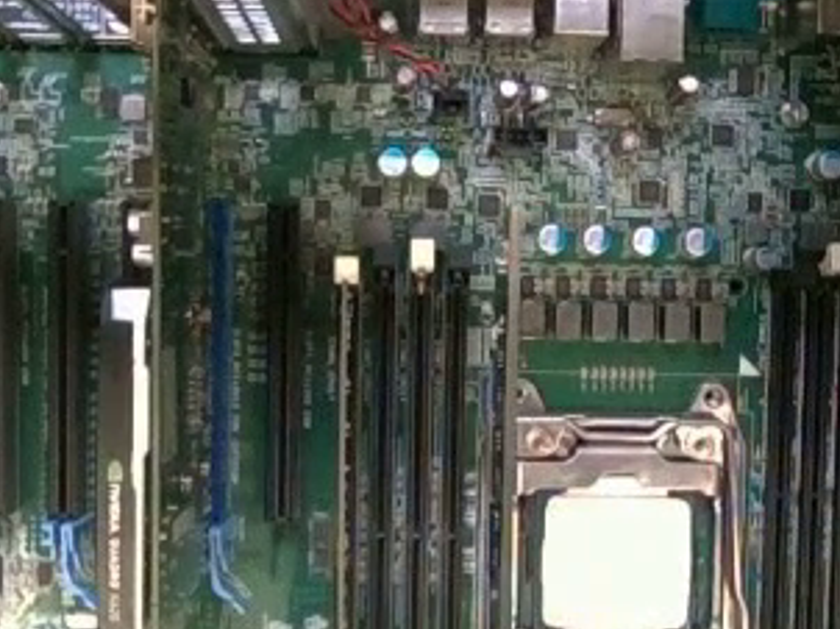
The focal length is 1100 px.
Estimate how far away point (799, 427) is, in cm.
31.8
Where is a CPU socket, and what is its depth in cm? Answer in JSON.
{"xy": [616, 563], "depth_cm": 31.2}
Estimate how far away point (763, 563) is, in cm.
31.8
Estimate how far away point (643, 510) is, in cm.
31.2
